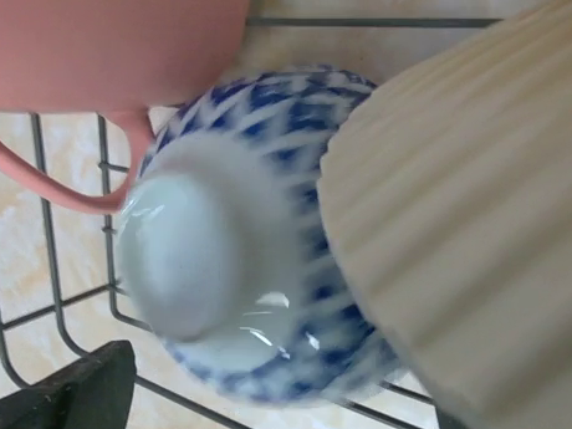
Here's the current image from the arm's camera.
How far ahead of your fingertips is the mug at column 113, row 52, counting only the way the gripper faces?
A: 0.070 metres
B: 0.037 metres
A: 0.070 metres

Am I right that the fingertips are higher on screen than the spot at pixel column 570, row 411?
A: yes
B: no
A: yes

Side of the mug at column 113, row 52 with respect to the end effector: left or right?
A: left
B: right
A: left

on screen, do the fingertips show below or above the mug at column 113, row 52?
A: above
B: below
B: below

